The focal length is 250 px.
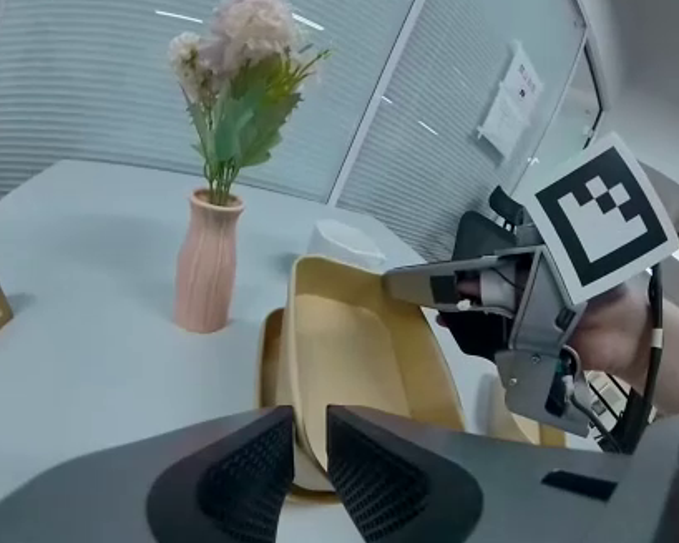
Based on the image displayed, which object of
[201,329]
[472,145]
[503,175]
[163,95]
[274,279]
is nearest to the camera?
[201,329]

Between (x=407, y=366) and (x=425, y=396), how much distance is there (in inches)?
1.09

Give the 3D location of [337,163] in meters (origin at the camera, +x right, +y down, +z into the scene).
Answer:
(-0.001, -0.349, 0.779)

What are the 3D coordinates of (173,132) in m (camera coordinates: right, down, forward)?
(-0.412, -0.364, 0.513)

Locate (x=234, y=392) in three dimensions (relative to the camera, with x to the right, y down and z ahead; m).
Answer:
(-0.086, 0.102, 0.184)

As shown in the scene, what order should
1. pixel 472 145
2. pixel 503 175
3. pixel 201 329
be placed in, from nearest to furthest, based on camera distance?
1. pixel 201 329
2. pixel 472 145
3. pixel 503 175

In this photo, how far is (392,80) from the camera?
26.99 inches

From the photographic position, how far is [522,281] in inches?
5.23

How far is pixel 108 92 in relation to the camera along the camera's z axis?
376 mm

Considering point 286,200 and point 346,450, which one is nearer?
point 346,450

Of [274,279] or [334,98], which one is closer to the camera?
[274,279]

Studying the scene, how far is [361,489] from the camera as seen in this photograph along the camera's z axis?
0.076 m

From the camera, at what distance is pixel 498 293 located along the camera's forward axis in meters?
0.142

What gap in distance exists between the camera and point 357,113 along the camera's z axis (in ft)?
2.316

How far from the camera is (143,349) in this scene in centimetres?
17.4

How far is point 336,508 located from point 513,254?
207mm

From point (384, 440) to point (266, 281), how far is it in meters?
0.288

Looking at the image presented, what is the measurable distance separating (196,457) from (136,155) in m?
0.740

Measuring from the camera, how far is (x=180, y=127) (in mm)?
514

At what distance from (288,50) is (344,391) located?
9.40 inches

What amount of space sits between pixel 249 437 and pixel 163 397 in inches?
5.40

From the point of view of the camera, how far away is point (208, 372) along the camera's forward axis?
7.40 inches

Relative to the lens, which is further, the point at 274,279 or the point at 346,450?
the point at 274,279
